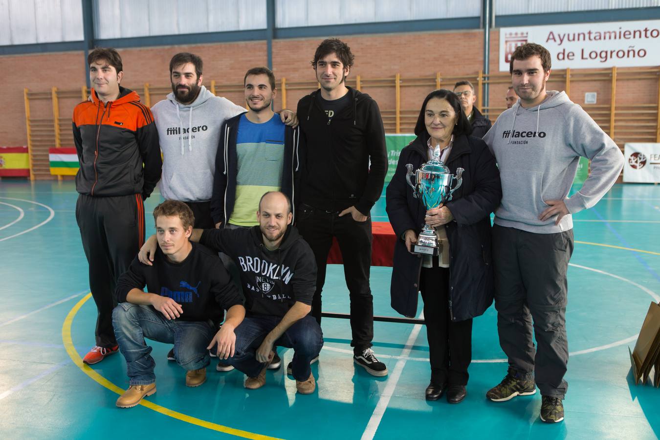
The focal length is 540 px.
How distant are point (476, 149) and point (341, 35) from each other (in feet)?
47.5

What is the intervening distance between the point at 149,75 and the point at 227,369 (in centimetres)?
1631

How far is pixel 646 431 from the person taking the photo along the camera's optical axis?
274 cm

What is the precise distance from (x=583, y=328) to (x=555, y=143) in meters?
2.06

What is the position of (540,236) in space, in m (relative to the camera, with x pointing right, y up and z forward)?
(1.12, -0.09, 2.85)

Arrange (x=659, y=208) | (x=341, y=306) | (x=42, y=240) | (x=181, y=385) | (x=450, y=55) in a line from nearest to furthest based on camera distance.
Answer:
(x=181, y=385), (x=341, y=306), (x=42, y=240), (x=659, y=208), (x=450, y=55)

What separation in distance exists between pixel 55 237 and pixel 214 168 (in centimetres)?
555

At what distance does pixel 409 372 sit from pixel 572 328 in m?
1.56

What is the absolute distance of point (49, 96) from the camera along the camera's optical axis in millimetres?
18734

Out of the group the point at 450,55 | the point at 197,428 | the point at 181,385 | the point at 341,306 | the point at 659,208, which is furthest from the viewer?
the point at 450,55

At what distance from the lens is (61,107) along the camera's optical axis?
18.8m

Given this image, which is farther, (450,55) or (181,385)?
(450,55)

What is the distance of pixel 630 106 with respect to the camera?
15219mm

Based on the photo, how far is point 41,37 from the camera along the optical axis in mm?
18547

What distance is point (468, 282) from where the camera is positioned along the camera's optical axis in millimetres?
2943

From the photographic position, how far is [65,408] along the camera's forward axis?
3.06 metres

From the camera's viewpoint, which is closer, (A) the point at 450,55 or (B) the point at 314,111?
(B) the point at 314,111

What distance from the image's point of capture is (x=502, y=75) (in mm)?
15547

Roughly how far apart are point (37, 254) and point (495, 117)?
1315cm

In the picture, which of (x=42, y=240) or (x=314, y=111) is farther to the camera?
(x=42, y=240)

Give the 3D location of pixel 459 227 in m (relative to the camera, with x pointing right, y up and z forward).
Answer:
(0.70, -0.04, 2.94)

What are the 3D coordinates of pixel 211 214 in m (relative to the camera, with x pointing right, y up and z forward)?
(-0.80, 0.04, 3.64)

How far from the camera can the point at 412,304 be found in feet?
10.0
